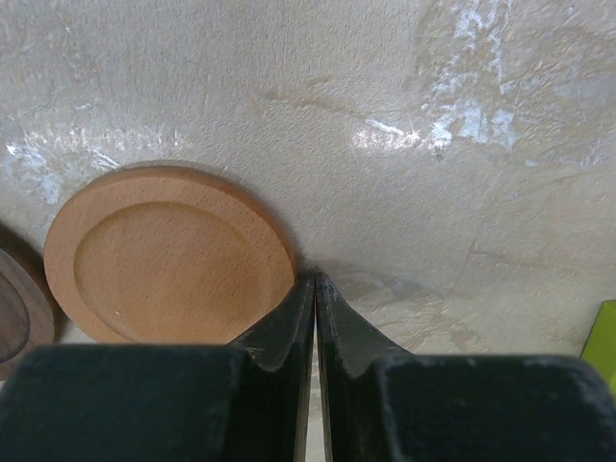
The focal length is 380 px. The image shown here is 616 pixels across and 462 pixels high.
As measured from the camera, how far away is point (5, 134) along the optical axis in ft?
0.376

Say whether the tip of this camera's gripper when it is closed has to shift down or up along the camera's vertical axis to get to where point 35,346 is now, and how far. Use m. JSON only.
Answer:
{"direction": "down", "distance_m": 0.026}

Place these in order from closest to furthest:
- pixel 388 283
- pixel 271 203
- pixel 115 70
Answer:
pixel 115 70 < pixel 271 203 < pixel 388 283

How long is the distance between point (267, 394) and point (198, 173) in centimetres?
9.3

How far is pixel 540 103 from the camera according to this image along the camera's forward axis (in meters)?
0.119

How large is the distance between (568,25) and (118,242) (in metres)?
0.156

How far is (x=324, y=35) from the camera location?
106 millimetres

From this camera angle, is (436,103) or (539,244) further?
(539,244)

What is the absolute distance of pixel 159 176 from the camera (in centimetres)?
11.9

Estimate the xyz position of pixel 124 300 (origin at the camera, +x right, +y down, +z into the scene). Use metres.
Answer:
(-0.072, 0.024, 0.142)

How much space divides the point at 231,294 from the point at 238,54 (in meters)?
0.082

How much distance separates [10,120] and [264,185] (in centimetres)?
7.8

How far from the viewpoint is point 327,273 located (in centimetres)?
14.8

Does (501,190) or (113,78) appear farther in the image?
(501,190)

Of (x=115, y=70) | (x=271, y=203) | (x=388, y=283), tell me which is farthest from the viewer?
(x=388, y=283)

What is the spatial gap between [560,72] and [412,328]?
10.9 centimetres

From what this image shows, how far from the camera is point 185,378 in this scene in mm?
32

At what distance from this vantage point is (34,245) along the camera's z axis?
0.135 meters

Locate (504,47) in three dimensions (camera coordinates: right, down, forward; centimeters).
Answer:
(5.6, -5.6, 11.0)

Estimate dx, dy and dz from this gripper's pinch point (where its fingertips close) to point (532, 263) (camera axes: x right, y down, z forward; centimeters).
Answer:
(8.9, -0.7, 0.2)

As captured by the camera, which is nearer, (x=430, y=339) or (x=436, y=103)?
(x=436, y=103)

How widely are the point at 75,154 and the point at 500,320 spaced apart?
176 mm

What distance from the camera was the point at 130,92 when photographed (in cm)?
11.1

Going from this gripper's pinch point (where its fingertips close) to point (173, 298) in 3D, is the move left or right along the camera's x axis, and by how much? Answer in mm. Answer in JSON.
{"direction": "left", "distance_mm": 52}

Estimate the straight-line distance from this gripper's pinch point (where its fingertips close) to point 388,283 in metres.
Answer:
0.031

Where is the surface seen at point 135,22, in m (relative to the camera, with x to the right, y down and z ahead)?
(-0.049, -0.058, 0.102)

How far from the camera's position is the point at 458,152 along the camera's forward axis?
0.126m
